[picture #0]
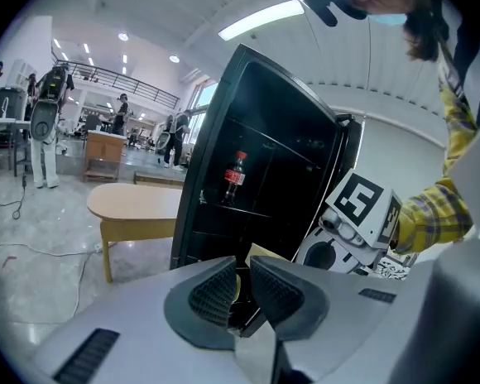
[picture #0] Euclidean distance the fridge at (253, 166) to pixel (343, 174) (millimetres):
257
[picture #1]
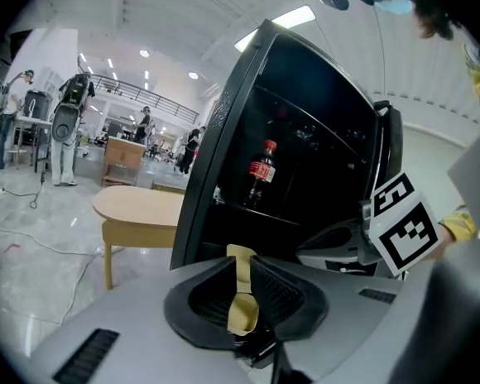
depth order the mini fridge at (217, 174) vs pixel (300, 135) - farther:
pixel (300, 135)
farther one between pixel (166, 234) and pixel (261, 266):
pixel (166, 234)
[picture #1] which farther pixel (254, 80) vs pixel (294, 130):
pixel (294, 130)
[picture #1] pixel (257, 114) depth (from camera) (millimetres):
236
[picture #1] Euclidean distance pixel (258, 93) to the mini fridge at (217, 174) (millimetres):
149
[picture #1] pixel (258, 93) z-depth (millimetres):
171
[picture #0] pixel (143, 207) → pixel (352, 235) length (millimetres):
785
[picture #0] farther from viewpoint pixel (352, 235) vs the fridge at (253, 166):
fridge at (253, 166)
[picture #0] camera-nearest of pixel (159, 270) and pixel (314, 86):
pixel (159, 270)
